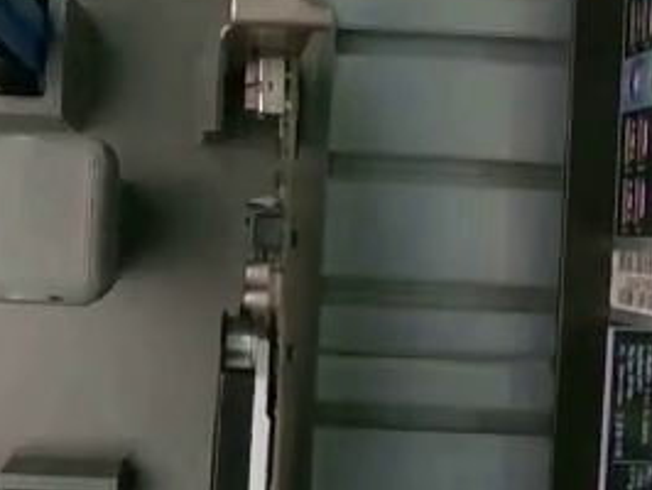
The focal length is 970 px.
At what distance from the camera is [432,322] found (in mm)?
318

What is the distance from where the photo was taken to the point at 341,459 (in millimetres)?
316

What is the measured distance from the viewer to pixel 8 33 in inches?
8.73

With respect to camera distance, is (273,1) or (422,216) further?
(422,216)

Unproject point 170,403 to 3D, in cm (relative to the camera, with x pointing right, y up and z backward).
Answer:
(-4.9, -5.0, -30.2)

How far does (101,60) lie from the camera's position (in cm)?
29.7

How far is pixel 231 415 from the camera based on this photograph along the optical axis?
0.23m

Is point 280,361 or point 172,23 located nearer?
point 280,361

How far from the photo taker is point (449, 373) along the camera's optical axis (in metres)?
0.32

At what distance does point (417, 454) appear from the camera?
318 millimetres

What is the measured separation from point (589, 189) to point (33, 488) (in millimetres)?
189

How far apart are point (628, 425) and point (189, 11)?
0.19m

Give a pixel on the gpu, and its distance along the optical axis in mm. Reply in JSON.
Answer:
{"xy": [256, 385], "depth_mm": 228}

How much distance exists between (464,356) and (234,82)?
119 millimetres

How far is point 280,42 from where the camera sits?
0.684 feet

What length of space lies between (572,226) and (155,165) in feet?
0.42

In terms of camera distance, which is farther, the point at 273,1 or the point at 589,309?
the point at 589,309

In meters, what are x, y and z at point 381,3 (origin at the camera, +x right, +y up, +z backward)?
(0.017, 0.077, -0.313)
